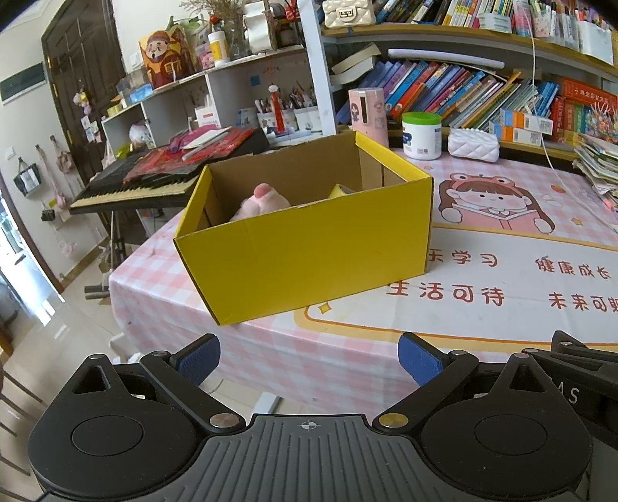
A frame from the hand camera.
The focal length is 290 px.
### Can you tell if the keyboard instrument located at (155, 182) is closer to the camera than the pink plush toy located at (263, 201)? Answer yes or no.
no

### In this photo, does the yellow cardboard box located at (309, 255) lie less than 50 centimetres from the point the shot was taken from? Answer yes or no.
yes

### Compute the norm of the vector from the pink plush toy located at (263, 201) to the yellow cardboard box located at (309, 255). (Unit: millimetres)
approximately 119 millimetres

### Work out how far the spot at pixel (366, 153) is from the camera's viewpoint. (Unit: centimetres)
approximately 37.7 centimetres

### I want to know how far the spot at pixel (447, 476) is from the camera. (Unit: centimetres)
approximately 3.9 centimetres

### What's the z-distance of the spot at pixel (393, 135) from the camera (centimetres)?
approximately 66.7 centimetres

